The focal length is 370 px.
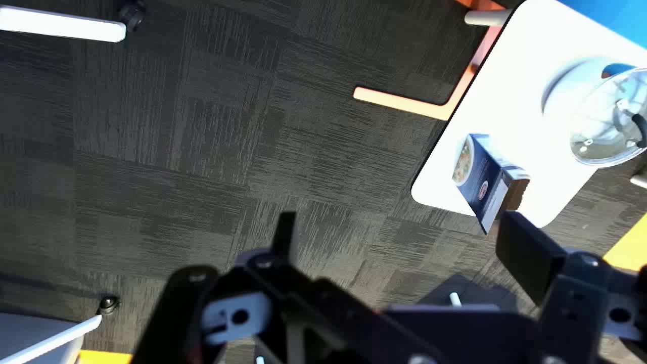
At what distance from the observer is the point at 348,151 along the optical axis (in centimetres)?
143.6

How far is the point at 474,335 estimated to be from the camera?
0.087 metres

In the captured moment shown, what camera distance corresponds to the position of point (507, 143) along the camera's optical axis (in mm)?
714

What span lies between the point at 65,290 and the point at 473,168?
1878 mm

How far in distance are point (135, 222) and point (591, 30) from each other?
5.229 feet

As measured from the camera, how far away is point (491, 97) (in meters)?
0.659

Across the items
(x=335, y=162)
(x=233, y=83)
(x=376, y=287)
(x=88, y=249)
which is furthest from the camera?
(x=376, y=287)

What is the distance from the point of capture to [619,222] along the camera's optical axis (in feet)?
6.038

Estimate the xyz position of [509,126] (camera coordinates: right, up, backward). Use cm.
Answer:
(34.3, 10.6, -69.5)

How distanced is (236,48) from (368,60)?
1.431ft

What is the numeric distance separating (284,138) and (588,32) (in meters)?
0.971

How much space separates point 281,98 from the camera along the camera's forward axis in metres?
1.297

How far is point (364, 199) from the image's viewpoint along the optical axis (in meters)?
1.571

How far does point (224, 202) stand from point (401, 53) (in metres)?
0.887

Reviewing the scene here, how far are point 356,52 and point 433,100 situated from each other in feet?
1.128

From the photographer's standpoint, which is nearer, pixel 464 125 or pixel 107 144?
pixel 464 125

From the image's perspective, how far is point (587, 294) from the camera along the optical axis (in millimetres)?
93

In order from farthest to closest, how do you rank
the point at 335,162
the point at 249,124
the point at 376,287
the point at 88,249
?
the point at 376,287
the point at 88,249
the point at 335,162
the point at 249,124

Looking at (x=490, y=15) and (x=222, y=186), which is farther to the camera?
(x=222, y=186)

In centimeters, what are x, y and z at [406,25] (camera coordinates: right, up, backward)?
(25.6, 51.0, -119.9)

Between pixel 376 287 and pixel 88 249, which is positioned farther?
pixel 376 287

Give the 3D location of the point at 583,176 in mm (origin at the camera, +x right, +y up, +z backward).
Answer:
(537, 14, -779)

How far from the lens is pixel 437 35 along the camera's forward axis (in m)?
1.227
